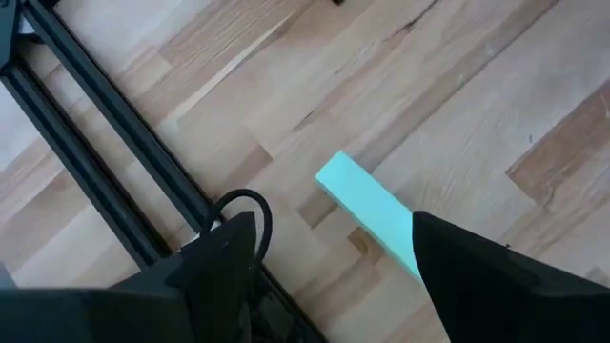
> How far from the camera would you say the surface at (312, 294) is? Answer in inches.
9.7 in.
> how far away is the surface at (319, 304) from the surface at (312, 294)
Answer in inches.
0.4 in.
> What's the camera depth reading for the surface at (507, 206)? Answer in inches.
9.2 in.
